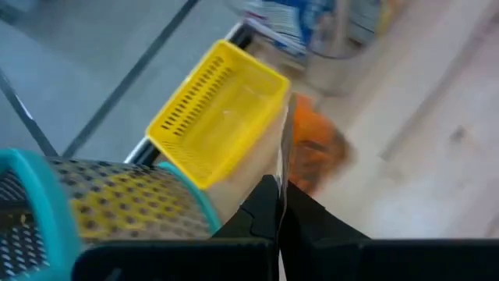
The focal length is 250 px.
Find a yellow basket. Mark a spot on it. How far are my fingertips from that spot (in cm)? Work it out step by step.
Where the fingertips would meet: at (275, 187), depth ≈ 11.0 cm
Yellow basket: at (208, 125), depth ≈ 35.1 cm
Forward = object depth - fingertip depth = 35.1 - 11.0 = 24.1 cm
Right of the fingertips ≈ -7.0 cm
Down from the fingertips ≈ -4.4 cm
Distance = sqrt(forward^2 + right^2 + down^2) = sqrt(24.1^2 + (-7.0)^2 + (-4.4)^2) = 25.5 cm
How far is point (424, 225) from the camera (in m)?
0.253
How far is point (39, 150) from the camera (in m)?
1.662
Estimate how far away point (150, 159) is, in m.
0.356
